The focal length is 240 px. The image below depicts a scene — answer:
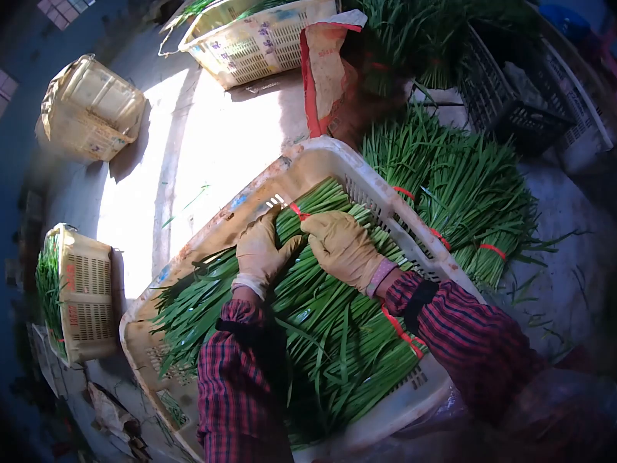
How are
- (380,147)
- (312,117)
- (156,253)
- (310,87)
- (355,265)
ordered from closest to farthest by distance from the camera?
(355,265) < (310,87) < (312,117) < (380,147) < (156,253)

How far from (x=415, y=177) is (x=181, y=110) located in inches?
47.65

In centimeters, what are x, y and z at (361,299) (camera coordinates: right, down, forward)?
(9.5, 12.5, 41.5)

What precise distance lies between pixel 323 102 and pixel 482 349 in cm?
65.0

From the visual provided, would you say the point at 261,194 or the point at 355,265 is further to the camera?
the point at 261,194

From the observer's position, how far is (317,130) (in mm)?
631

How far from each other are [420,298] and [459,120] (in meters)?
0.774

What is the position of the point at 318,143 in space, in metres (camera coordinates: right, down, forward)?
(0.016, -0.147, 0.379)

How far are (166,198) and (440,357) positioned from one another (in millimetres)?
1094

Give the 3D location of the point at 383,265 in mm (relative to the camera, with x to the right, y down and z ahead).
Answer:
(108, 50, 332)

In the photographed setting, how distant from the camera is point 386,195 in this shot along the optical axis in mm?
337

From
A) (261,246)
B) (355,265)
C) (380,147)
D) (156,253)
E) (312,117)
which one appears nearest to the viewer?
(355,265)

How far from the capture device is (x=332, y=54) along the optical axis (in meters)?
0.488

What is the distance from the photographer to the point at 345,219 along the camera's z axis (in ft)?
1.233

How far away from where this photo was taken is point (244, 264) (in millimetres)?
399

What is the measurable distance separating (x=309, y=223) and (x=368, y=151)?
1.320 ft

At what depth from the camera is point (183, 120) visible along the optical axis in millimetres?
999

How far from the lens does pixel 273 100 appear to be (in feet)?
2.962

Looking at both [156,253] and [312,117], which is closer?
[312,117]

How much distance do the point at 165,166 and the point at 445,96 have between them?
1.278m

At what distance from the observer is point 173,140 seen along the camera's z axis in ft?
3.246

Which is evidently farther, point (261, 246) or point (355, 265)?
point (261, 246)

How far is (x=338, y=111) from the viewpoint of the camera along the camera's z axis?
0.746 metres
